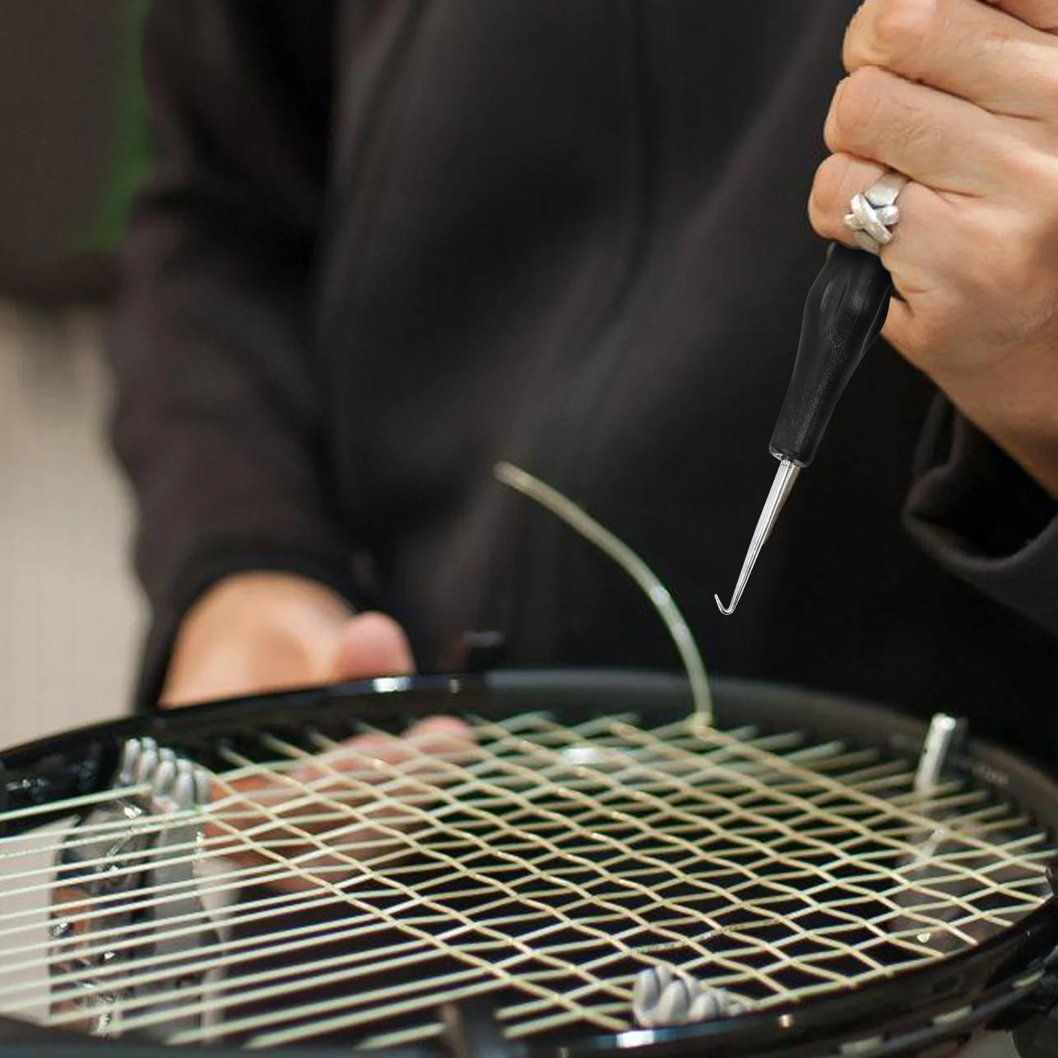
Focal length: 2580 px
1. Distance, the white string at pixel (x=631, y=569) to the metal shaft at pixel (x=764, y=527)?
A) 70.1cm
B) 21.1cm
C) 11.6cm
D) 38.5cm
B)
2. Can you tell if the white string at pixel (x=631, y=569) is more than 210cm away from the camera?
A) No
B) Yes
A)
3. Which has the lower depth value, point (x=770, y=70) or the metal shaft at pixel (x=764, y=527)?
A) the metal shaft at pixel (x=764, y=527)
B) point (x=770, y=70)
A)
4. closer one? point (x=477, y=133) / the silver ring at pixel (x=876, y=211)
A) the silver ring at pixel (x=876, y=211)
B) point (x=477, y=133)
A)
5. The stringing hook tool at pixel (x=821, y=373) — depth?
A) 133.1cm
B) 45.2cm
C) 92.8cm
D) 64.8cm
D)
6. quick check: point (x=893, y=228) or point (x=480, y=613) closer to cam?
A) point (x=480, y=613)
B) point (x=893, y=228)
B)
